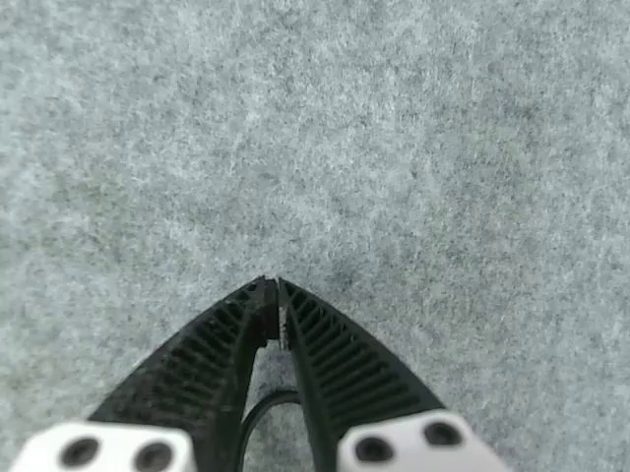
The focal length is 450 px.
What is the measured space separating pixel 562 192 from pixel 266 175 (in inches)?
4.02

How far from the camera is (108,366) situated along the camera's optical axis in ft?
0.42

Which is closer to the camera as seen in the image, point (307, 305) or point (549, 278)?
point (307, 305)

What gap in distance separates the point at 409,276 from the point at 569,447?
8.2 centimetres

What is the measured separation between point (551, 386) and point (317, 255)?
0.09 m

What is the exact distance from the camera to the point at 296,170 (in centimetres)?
14.0

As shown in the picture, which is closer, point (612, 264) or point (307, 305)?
point (307, 305)

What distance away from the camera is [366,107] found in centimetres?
14.4

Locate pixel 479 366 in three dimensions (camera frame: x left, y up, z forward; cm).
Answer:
(-5.6, -4.5, 14.8)

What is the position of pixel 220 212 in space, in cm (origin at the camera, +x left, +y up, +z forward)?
(2.7, 0.5, 13.5)

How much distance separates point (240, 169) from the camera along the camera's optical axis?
0.448ft

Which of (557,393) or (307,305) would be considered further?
(557,393)

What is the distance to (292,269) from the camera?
0.14 meters

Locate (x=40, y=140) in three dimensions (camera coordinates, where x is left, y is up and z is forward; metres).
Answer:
(0.076, 0.026, 0.127)

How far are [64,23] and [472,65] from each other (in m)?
0.13

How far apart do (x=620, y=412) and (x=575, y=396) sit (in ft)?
0.07

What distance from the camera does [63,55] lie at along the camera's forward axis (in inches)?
5.07

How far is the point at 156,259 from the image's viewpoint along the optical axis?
132 millimetres

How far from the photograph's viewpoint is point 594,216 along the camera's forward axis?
0.16 meters

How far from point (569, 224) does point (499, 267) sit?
0.03 m

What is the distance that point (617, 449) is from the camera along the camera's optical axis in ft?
0.51
